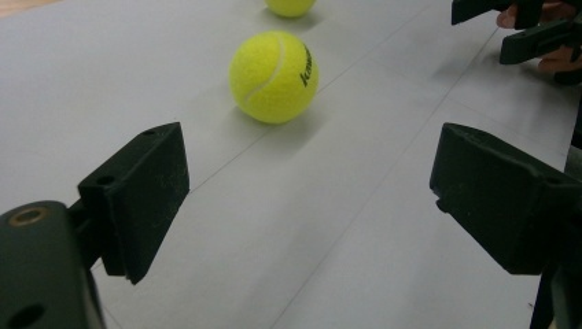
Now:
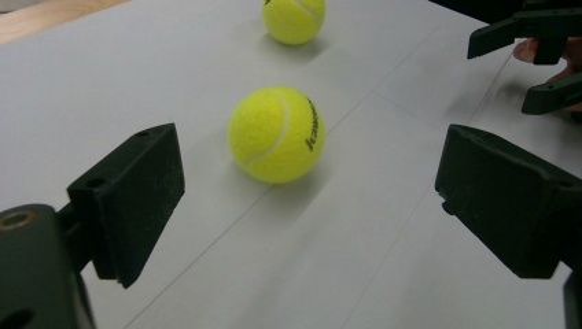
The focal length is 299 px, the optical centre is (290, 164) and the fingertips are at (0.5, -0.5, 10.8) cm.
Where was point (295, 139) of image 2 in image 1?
[291, 72]
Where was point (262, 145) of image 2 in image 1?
[260, 78]
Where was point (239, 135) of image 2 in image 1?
[239, 70]
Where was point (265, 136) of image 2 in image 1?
[263, 69]
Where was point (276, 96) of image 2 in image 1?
[273, 35]
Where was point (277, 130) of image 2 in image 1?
[274, 63]
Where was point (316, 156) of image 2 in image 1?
[311, 96]
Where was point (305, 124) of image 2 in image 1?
[299, 59]
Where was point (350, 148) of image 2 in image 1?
[344, 101]
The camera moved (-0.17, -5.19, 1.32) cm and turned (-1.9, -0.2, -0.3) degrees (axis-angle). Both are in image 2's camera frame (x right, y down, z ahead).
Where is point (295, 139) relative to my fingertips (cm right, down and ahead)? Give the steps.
Same point in image 1: (291, 72)
Lens distortion: small
With the camera's turn undone = (291, 72) rotated by (1.9, 0.2, 0.3) degrees = (293, 61)
Disparity in y = 61 - 139 = -78 px
Pixels from centre = 61 - 164 = -103 px
Depth = (focal length * move down - pixels from centre * move ahead) / disparity = (299 * (-5.19) - (-103) * 1.32) / (-78) = (-1551.81 - (-135.96)) / (-78) = -1415.85 / (-78) = 18.2 cm
Right of the camera = (x - centre x) * depth / focal length = (295 - 290) * 18.2 / 299 = 0.3 cm
Down from the camera = (y - centre y) * depth / focal length = (139 - 164) * 18.2 / 299 = -1.5 cm
Offset = (right, down, depth) - fingertips = (0.3, -1.5, 18.2) - (0.5, -0.5, 10.8) = (-0.2, -1.0, 7.4) cm
Is that point where the fingertips would close? no
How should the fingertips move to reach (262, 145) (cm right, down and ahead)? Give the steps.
Same point in image 1: (260, 78)
Lens distortion: small
With the camera's turn undone = (260, 78) rotated by (1.9, 0.2, 0.3) degrees = (261, 67)
Disparity in y = 67 - 145 = -78 px
Pixels from centre = 67 - 164 = -97 px
Depth = (focal length * move down - pixels from centre * move ahead) / disparity = (299 * (-5.19) - (-97) * 1.32) / (-78) = (-1551.81 - (-128.04)) / (-78) = -1423.77 / (-78) = 18.3 cm
Right of the camera = (x - centre x) * depth / focal length = (262 - 290) * 18.3 / 299 = -1.7 cm
Down from the camera = (y - centre y) * depth / focal length = (145 - 164) * 18.3 / 299 = -1.2 cm
Offset = (right, down, depth) - fingertips = (-1.7, -1.2, 18.3) - (0.5, -0.5, 10.8) = (-2.2, -0.7, 7.5) cm
Is that point where the fingertips would close? no
